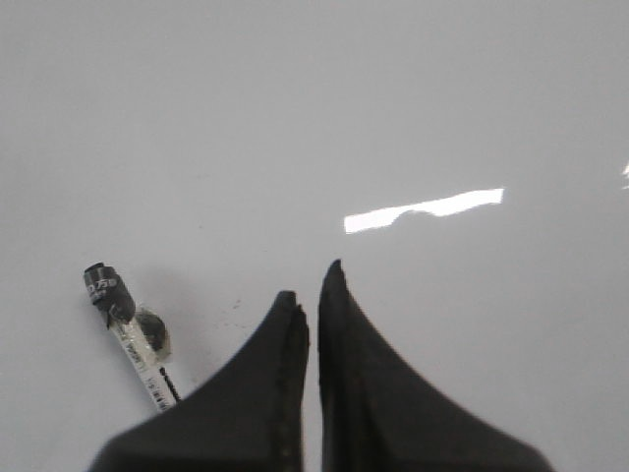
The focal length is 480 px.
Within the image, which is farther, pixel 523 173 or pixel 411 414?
pixel 523 173

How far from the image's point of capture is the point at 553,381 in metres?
0.333

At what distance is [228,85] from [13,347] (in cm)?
23.8

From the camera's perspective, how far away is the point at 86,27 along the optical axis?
35.2cm

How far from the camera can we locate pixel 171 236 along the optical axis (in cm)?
34.4

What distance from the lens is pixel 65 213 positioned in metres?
0.345

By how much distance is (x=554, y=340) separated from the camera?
33.5 cm

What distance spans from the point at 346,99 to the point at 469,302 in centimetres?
16.7

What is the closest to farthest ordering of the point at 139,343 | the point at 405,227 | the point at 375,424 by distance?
the point at 375,424, the point at 139,343, the point at 405,227

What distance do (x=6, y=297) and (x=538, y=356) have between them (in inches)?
14.67

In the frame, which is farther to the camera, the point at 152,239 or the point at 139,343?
the point at 152,239

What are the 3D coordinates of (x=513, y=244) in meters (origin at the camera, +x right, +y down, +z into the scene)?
(0.139, 0.021, 0.340)

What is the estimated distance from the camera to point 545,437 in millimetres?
331

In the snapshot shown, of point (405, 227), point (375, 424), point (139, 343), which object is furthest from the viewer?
point (405, 227)

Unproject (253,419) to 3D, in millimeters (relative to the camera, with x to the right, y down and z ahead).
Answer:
(-8, 26, 61)

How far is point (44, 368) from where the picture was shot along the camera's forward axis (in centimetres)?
33.8

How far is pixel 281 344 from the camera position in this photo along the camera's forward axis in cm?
8.8

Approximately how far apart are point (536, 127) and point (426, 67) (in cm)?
8.9

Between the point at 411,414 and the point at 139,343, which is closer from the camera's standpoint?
the point at 411,414

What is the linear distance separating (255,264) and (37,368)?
0.167 m

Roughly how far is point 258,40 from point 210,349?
0.223 metres

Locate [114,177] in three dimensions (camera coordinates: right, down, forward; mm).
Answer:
(-143, -26, 346)

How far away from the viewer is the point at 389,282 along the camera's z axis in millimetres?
339
